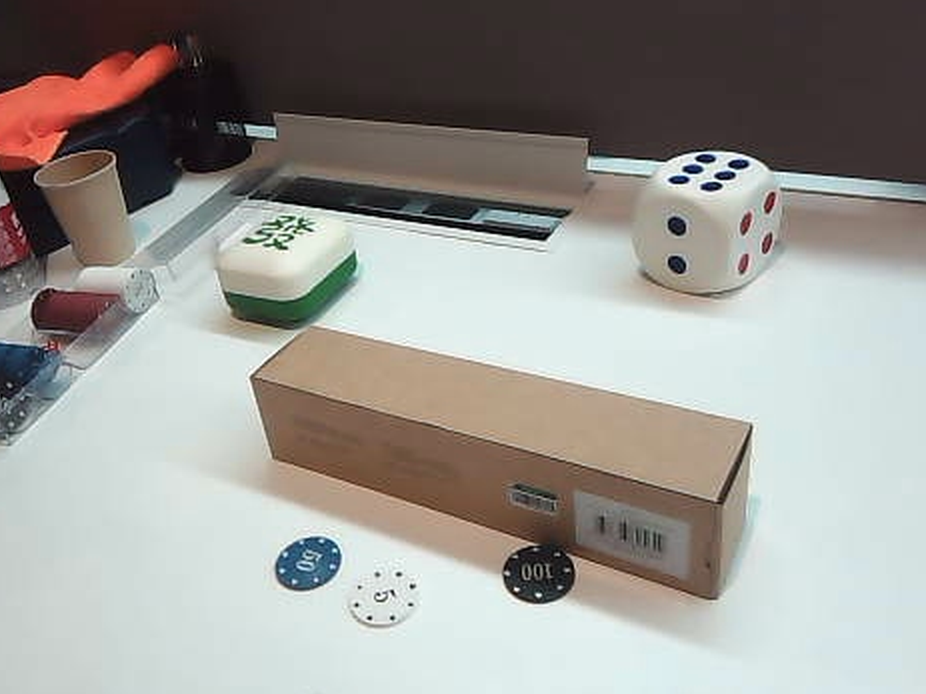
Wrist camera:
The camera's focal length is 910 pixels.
The camera sees the large die at a depth of 64.3 cm.
The camera sees the white chip at (383, 597) at a depth of 49.5 cm.
The camera sees the rectangular box at a depth of 48.5 cm.
The camera sees the white-and-green case at a depth of 70.3 cm.
The camera sees the black chip at (537, 577) at a depth of 48.9 cm.
